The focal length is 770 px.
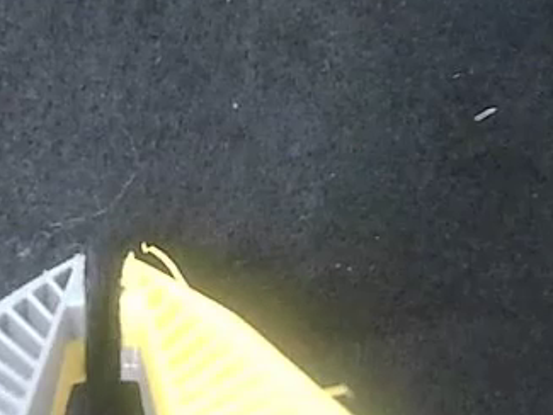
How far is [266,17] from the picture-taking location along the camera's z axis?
0.489 ft

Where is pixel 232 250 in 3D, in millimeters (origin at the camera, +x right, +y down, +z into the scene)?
(-8, 8, 148)

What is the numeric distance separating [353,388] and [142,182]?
5.5 centimetres

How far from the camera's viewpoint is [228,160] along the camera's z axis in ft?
0.49

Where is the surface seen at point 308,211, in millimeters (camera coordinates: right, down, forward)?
(6, 1, 150)

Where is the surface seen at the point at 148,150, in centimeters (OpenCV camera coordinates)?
(-2.4, -1.1, 14.7)

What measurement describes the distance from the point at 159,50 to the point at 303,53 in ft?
0.09

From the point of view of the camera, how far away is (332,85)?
5.92 inches

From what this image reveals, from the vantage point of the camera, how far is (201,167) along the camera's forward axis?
5.82 inches

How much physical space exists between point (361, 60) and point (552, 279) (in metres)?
0.05

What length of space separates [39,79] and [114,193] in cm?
2.7

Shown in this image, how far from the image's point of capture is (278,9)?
0.15m

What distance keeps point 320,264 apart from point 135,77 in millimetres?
50

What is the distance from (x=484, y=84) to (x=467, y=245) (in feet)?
0.10

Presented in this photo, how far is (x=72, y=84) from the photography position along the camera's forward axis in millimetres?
145

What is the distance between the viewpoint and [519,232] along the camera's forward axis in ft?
0.51

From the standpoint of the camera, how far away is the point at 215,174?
0.15 m

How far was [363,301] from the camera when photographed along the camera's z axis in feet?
0.49
